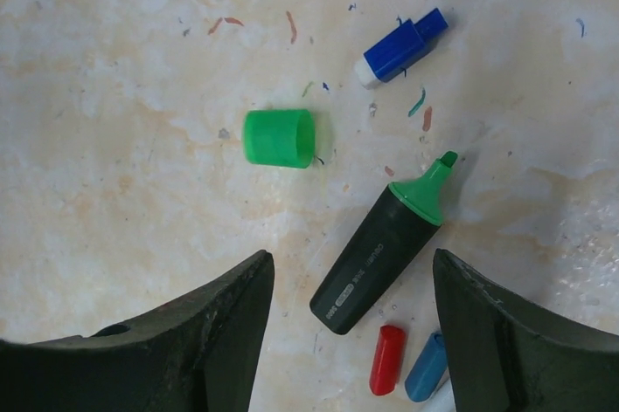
[request] If the picture were mirrored horizontally, on which side of the green cap at (x=280, y=128) would the short red cap at (x=390, y=344) show up, right or left?
[reply] left
[request] From the camera's viewpoint, would 'go left of the short red cap at (x=390, y=344)' be a good hint for finding the green cap at (x=280, y=128)?
[reply] yes
